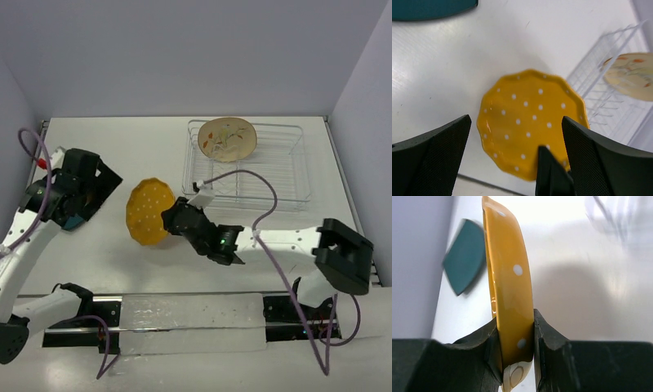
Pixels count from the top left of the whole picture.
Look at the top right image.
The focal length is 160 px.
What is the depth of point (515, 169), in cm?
27.4
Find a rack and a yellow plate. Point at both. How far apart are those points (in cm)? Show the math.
Rack: at (604, 81), depth ≈ 53.1 cm
Yellow plate: at (531, 122), depth ≈ 28.4 cm
Difference across the image ≈ 27.8 cm
Depth difference = 53.1 − 28.4 = 24.7 cm
Distance = √(difference across the image² + depth difference²) = √(27.8² + 24.7²) = 37.2 cm
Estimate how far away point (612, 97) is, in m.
0.573
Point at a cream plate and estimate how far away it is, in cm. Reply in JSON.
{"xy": [632, 75], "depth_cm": 47.3}
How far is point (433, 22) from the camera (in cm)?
28.2
